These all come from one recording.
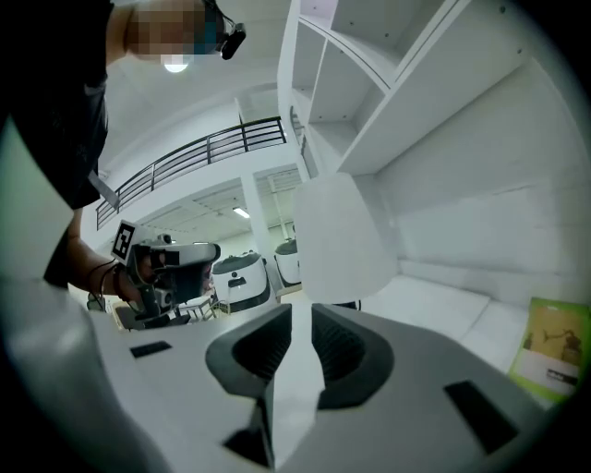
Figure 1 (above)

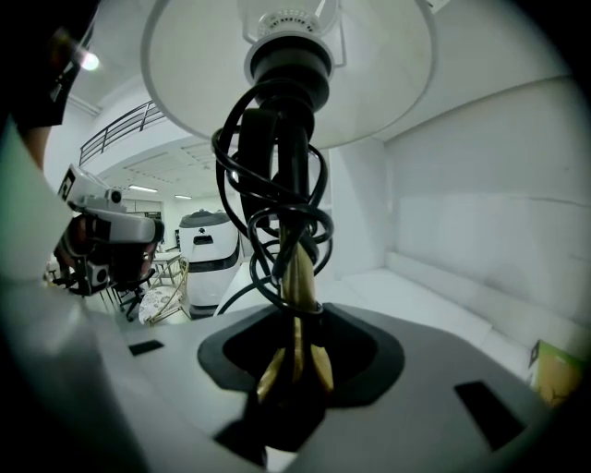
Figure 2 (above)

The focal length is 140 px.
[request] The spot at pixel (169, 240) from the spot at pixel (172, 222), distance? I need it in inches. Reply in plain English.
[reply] Straight-line distance, the spot at pixel (169, 240) to the spot at pixel (172, 222): 29.1 inches.
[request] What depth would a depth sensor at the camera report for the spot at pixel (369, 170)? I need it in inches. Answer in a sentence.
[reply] The range from the camera to the spot at pixel (369, 170) is 16.2 inches.
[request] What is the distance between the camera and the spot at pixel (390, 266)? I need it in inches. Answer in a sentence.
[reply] The depth of the spot at pixel (390, 266) is 17.9 inches.
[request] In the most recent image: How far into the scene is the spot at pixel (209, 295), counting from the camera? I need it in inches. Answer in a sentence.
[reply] The photo places the spot at pixel (209, 295) at a depth of 41.3 inches.
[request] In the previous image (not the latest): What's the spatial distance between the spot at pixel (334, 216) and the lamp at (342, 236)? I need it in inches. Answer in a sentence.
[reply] As the crow flies, the spot at pixel (334, 216) to the lamp at (342, 236) is 1.1 inches.
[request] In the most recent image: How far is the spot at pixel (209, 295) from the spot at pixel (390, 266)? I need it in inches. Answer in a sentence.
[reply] The distance separating the spot at pixel (209, 295) and the spot at pixel (390, 266) is roughly 52.4 inches.
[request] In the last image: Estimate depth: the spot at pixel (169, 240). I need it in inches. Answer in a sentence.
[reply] The camera is separated from the spot at pixel (169, 240) by 164.0 inches.
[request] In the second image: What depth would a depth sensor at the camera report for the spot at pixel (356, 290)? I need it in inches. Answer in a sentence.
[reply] The distance between the camera and the spot at pixel (356, 290) comes out to 14.8 inches.
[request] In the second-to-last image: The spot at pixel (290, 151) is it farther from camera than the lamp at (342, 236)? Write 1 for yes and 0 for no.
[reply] 1
